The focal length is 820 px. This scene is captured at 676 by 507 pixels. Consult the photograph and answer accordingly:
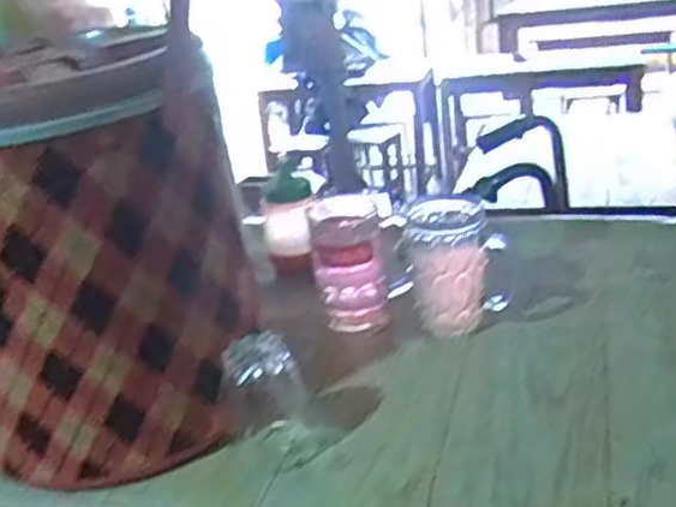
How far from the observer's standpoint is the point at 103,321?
597mm

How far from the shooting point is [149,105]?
1.868ft

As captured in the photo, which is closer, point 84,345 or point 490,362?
point 84,345

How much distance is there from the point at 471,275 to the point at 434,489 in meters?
0.221

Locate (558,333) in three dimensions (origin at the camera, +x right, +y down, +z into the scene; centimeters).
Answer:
(21.8, 7.9, 80.3)

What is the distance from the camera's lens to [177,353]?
0.634m

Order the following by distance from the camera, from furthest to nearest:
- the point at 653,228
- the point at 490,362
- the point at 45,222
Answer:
the point at 653,228 → the point at 490,362 → the point at 45,222

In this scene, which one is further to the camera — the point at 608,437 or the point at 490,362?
the point at 490,362

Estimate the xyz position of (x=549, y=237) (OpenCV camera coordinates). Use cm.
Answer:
(25.6, -2.0, 98.5)

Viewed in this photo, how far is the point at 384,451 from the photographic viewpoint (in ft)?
2.123

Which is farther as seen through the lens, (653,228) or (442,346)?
(653,228)

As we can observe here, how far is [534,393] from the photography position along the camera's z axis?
0.699 m

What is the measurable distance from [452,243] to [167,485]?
32.0 cm

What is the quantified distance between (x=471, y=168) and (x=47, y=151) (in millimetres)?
1418

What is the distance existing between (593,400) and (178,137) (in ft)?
1.302

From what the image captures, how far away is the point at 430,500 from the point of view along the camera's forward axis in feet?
1.956

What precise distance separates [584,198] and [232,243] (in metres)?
2.021

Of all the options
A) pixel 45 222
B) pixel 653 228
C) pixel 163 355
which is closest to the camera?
pixel 45 222

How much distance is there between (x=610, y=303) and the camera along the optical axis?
0.842 meters

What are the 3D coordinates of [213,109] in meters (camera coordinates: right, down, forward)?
(-0.100, -0.116, 0.660)

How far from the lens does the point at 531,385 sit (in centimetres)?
71.4

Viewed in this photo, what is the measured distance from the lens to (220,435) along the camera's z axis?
66.3 cm

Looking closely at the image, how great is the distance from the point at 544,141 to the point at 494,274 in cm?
76.5
